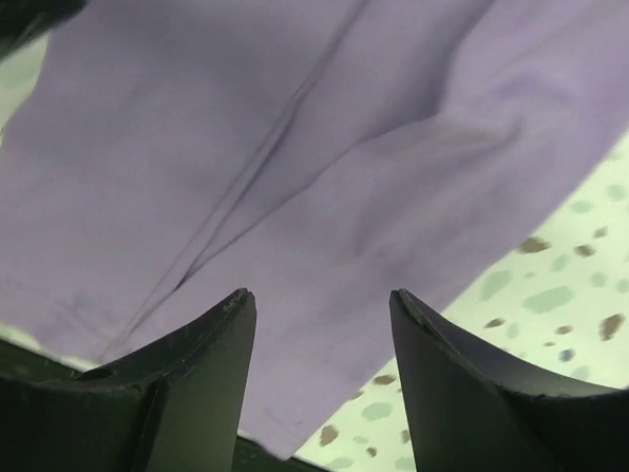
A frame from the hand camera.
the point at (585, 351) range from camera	0.25m
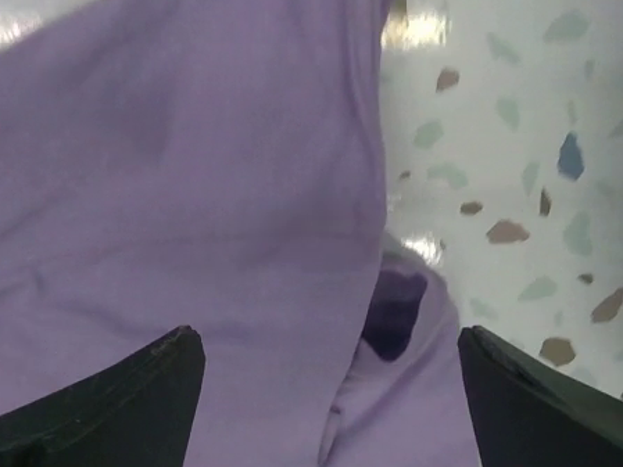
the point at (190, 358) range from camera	0.14m
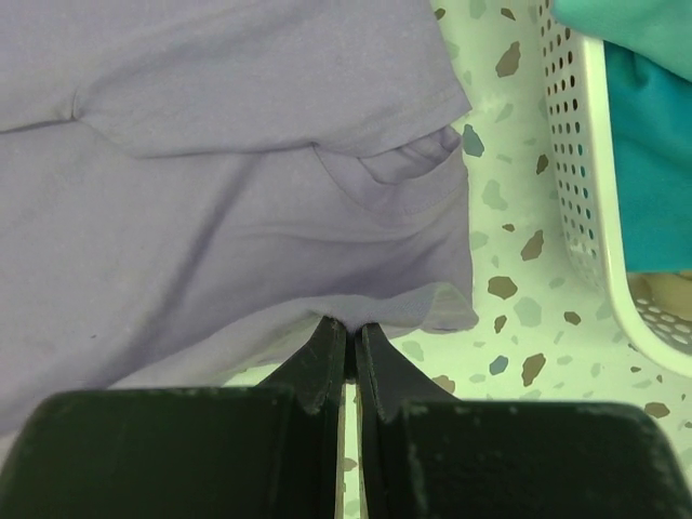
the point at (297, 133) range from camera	0.26m
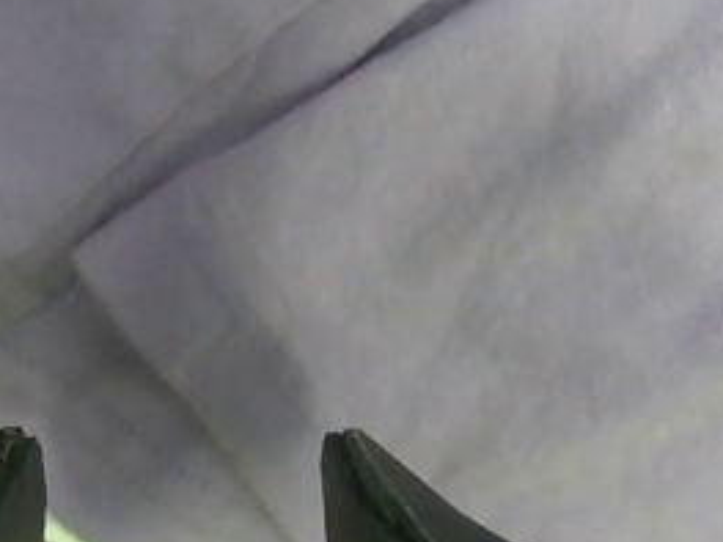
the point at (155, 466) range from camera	0.16m
